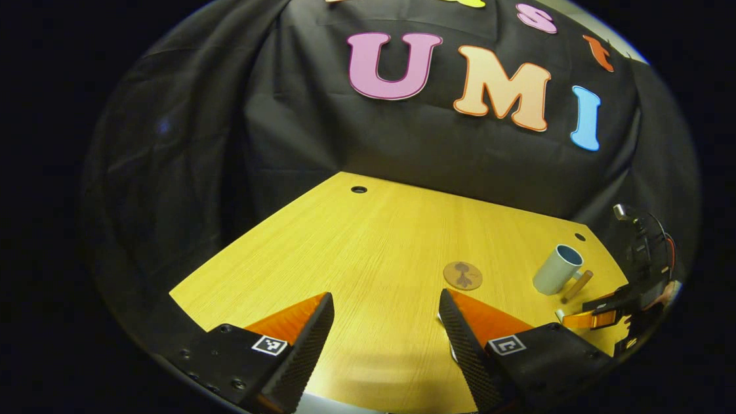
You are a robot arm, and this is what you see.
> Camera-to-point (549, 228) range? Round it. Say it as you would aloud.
Fifty-five centimetres.
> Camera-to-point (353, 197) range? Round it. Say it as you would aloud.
Sixty-four centimetres.
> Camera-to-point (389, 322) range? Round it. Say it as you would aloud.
Twenty-seven centimetres.
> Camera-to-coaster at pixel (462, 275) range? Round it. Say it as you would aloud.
Thirty-seven centimetres.
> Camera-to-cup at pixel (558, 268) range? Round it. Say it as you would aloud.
Twenty-six centimetres.
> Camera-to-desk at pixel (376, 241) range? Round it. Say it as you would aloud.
Forty-six centimetres.
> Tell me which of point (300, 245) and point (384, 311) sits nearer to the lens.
Point (384, 311).
